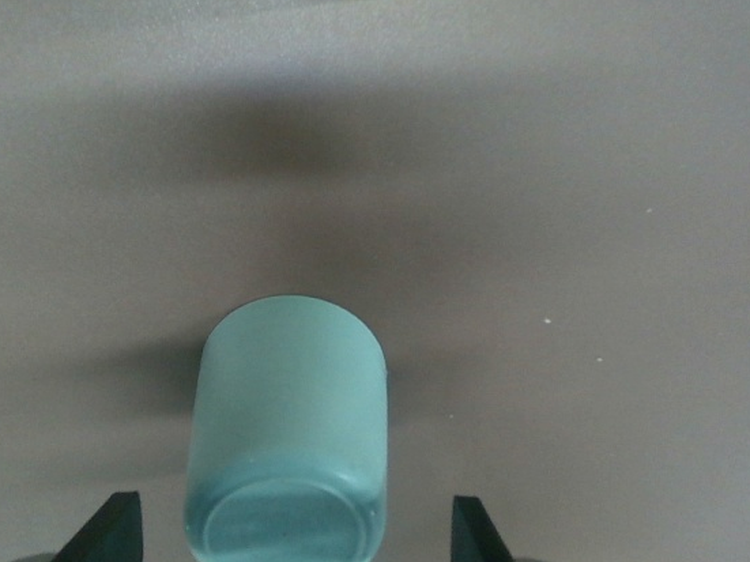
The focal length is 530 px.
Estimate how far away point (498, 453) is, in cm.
24.0
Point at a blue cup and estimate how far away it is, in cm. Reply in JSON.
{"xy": [289, 426], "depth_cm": 14.4}
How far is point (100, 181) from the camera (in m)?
0.18
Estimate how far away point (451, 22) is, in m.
0.17
